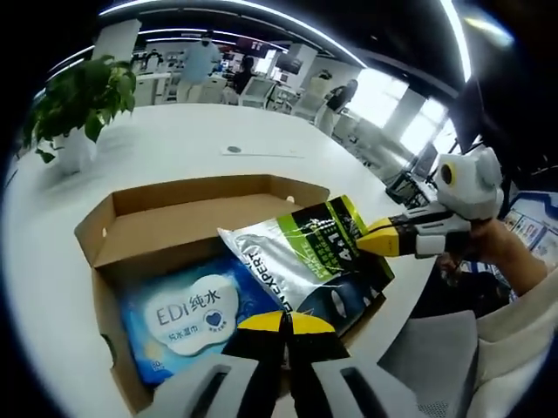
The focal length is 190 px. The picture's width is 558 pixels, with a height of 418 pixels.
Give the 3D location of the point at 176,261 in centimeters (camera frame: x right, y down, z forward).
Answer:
(-11.3, 3.5, 16.0)

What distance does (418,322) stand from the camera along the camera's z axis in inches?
10.93

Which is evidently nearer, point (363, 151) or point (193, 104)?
point (193, 104)

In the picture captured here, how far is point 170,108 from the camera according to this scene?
0.577 meters

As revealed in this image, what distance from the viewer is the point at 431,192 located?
33.59 inches

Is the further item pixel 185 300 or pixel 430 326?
pixel 430 326

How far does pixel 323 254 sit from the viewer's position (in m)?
0.168

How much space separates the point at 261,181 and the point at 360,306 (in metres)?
0.283

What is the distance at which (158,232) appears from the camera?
0.164m

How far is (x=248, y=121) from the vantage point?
69.8 cm

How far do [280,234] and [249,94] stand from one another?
2579mm

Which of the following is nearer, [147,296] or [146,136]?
[147,296]

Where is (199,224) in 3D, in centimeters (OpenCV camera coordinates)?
(-10.2, -0.4, 19.6)

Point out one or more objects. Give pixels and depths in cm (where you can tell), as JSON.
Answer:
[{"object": "open cardboard shoe box", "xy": [187, 196], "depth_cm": 27.0}, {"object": "small round disc", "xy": [231, 150], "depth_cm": 47.1}, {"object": "grey mesh chair", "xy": [437, 353]}, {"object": "white table", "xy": [174, 139], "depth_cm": 41.6}, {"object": "potted plant", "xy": [75, 101]}]

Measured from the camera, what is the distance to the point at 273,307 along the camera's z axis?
19.0 cm

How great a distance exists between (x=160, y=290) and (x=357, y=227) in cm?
22.7

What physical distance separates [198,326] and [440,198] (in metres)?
0.309

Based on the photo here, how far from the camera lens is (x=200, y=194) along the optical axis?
0.930 ft
